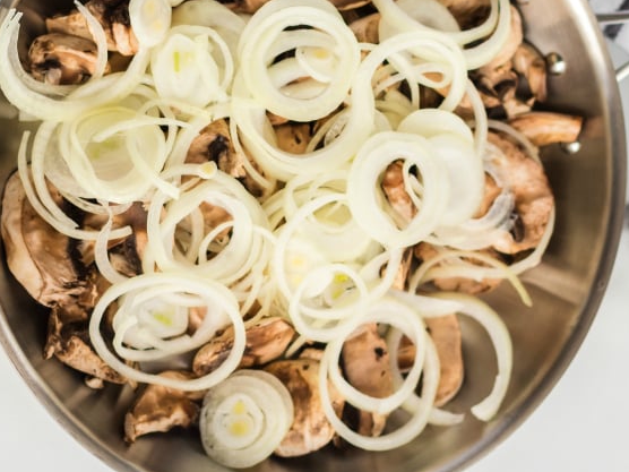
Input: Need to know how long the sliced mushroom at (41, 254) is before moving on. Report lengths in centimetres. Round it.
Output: I'd say 5 cm.
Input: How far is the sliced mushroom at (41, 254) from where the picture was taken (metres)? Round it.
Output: 0.49 m, roughly.
